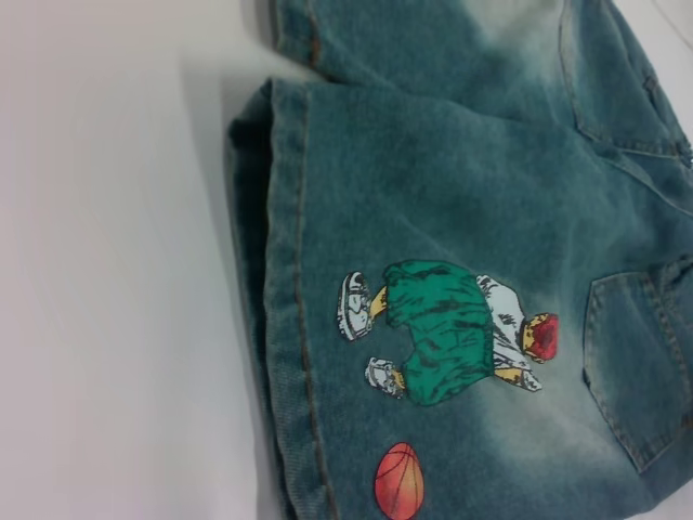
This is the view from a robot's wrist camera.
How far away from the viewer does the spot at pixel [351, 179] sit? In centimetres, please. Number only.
24.6
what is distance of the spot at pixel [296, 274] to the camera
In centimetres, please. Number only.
21.6
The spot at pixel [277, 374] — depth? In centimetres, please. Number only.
20.4
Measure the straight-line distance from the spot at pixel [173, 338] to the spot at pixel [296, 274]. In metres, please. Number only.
0.049
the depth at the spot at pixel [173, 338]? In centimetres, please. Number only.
18.3
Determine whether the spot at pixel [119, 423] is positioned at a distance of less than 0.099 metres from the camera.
No
